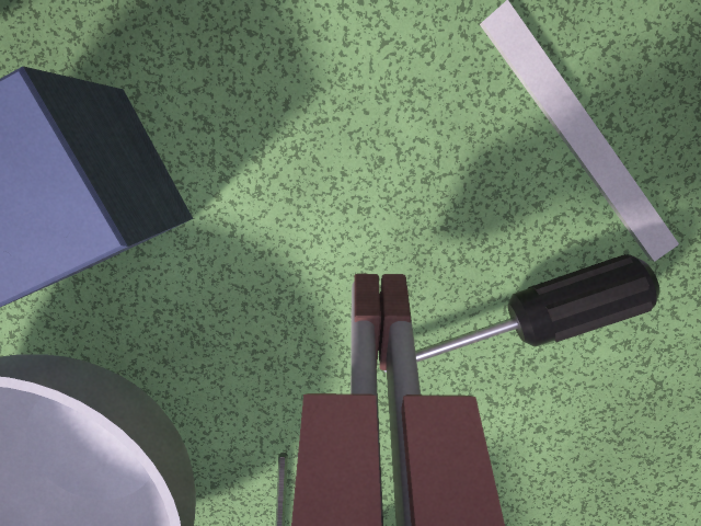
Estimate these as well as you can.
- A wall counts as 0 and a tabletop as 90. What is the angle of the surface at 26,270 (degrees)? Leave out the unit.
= 90
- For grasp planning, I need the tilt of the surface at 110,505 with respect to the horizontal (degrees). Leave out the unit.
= 37
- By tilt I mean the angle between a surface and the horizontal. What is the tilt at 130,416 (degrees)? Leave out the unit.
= 86
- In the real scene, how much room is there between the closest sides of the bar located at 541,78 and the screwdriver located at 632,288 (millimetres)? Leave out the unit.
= 7
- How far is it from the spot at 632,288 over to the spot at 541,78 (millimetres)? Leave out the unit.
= 79
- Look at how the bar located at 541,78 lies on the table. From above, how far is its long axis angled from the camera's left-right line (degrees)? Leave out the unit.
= 50
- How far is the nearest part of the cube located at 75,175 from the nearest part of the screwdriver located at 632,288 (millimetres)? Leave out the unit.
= 92
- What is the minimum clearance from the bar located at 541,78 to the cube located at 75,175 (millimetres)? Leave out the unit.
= 124
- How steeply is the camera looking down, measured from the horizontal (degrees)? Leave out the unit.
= 75
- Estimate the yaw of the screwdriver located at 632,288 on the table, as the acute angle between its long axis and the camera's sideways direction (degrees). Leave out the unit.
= 21
